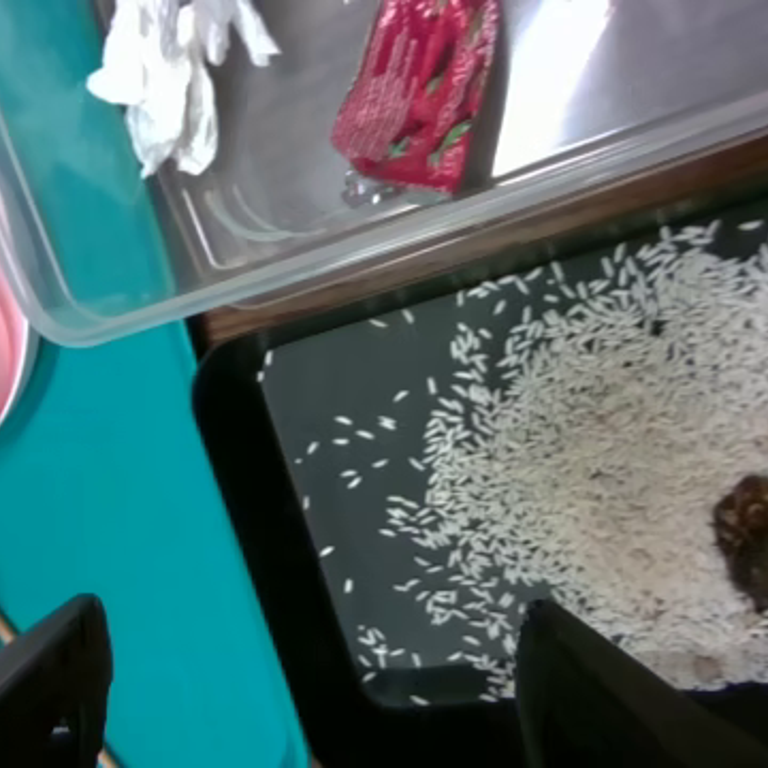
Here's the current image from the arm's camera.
What's the lateral misalignment of the teal tray @ [82, 510] relative to the jaws? [cm]
11.1 centimeters left
What's the lateral misalignment of the white tissue @ [167, 39] relative to the jaws? [cm]
4.9 centimeters left
From the gripper's perspective, how far above or below its aim is the white tissue @ [167, 39]? [cm]
7.9 centimeters up
